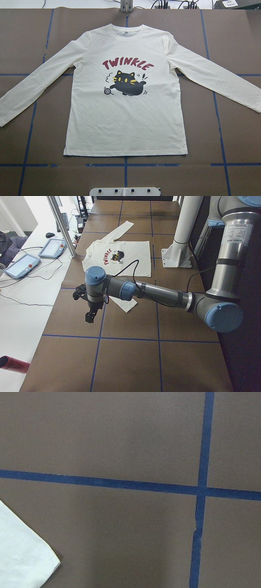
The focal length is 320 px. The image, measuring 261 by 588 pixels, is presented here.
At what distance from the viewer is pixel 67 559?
385 mm

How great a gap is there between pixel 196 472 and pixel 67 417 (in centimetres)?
17.0

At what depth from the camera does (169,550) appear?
14.26 inches

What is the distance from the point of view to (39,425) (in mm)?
395

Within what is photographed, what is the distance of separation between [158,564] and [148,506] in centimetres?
6.7

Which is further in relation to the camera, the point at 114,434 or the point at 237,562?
the point at 114,434

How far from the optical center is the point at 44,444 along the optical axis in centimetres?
39.4

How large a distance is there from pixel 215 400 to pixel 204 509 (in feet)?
0.411

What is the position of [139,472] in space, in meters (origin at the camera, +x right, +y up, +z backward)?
(0.011, 0.020, -0.371)

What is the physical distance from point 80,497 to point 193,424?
0.159m

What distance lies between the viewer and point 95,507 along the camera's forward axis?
1.245 ft

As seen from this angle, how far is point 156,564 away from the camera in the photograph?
365 mm

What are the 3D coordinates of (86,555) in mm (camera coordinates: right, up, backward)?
(-51, -76, -380)

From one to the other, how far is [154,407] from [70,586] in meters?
0.233

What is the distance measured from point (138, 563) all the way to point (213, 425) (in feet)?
0.589

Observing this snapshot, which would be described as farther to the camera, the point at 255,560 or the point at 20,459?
the point at 20,459

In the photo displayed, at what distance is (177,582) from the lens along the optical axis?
1.180 feet

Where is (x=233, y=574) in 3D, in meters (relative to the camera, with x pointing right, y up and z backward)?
(0.114, -0.093, -0.348)

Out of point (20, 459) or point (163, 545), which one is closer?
point (163, 545)

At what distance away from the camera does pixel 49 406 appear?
0.394 meters

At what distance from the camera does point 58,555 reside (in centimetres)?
38.7
